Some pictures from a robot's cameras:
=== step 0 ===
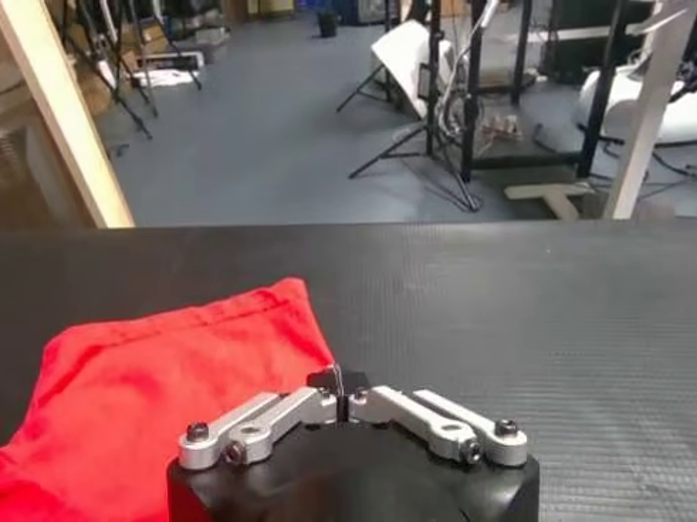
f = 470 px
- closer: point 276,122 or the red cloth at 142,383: the red cloth at 142,383
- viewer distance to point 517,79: 2.90 m
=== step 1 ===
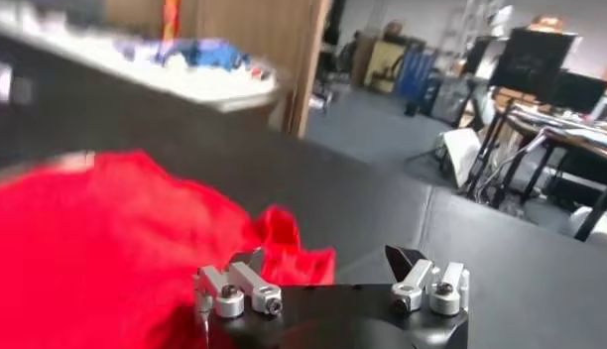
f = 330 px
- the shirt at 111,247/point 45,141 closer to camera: the shirt at 111,247
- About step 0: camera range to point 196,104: 3.47 m
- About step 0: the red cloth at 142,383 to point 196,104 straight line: 3.63 m
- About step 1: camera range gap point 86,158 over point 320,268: 0.11 m
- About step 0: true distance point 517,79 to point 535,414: 3.08 m
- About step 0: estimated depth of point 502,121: 2.52 m
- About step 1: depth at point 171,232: 0.24 m
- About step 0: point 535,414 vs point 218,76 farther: point 218,76
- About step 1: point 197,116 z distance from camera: 0.58 m
